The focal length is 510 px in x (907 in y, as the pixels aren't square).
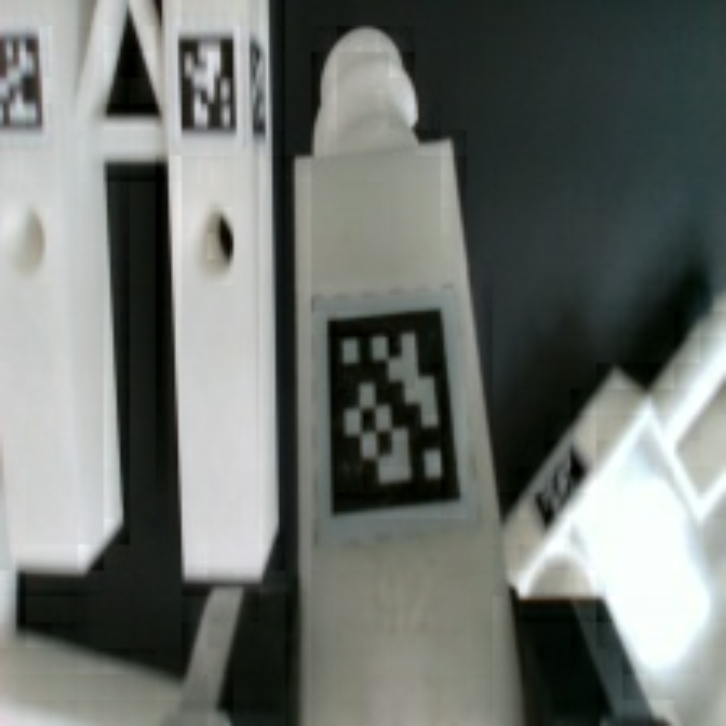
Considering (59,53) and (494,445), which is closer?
(59,53)

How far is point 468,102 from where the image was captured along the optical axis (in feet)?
0.666

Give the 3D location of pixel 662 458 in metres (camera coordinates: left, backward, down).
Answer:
(-0.120, -0.210, 0.023)

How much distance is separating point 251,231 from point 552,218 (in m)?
0.118

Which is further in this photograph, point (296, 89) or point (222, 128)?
point (296, 89)

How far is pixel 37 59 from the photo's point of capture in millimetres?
176

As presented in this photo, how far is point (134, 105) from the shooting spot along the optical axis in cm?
20.6

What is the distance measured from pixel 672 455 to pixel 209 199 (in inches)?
7.39

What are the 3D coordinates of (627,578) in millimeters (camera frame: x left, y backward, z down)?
(-110, -219, 53)

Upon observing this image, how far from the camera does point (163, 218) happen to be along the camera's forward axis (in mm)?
213

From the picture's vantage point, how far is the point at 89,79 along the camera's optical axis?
0.184 metres

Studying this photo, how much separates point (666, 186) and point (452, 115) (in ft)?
0.282

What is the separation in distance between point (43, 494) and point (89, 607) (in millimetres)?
51

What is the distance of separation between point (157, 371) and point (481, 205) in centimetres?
14.2

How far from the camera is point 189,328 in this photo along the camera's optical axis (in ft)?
0.611

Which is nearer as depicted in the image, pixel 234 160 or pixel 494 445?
pixel 234 160

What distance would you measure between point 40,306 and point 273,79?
0.099m

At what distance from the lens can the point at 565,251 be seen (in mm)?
208

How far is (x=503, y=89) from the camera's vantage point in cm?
20.2

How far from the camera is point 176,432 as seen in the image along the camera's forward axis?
0.224m

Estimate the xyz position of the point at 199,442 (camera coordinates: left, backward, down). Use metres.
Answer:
(0.063, -0.191, 0.018)
